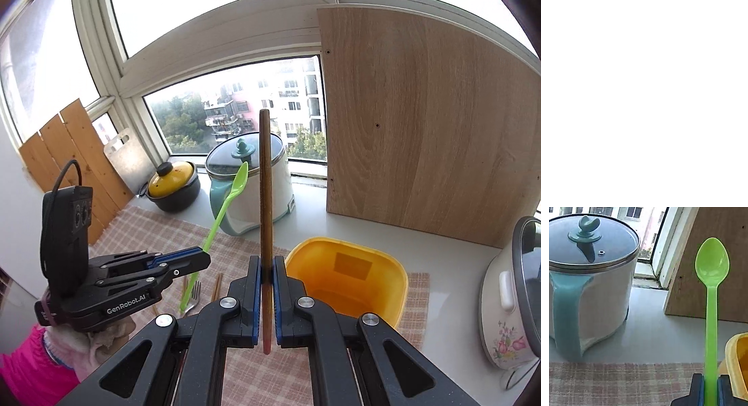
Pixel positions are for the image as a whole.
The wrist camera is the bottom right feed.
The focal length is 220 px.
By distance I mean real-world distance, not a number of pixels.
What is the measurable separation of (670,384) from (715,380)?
0.221 meters

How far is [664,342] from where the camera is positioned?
0.382 meters

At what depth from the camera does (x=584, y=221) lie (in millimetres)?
278

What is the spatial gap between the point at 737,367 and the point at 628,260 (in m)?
0.185

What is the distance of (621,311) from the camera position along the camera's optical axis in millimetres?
344

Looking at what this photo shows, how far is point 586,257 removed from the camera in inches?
10.06

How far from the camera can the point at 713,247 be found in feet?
0.508

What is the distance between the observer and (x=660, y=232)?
46.0 cm

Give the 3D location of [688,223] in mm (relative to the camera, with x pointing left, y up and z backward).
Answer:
(-63, 145, -358)

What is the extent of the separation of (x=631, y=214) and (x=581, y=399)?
0.362m

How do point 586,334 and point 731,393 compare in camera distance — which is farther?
point 586,334

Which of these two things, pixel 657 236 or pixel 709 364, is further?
pixel 657 236

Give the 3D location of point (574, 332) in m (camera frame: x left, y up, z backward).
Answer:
(0.087, -0.028, -0.244)

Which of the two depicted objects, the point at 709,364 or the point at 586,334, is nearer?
the point at 709,364

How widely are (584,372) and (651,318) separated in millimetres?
171

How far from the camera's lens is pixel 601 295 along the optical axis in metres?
0.276

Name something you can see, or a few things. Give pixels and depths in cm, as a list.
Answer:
- lidded white-and-teal electric pot [583,286]: 23.5 cm
- lime-green plastic spoon [710,301]: 13.9 cm

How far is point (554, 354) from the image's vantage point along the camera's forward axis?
12.48 inches
